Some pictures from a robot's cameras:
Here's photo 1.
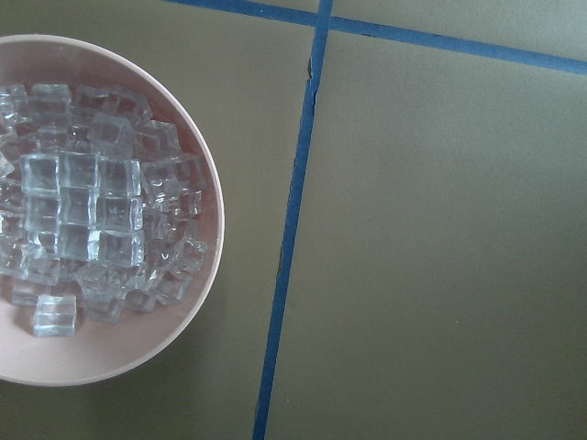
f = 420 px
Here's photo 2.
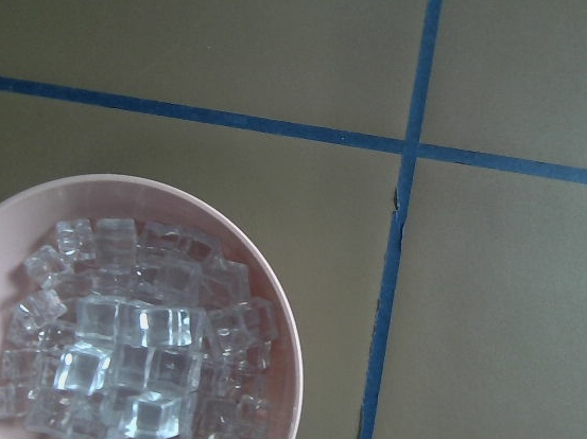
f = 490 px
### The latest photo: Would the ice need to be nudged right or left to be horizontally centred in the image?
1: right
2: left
1

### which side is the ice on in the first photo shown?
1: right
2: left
2

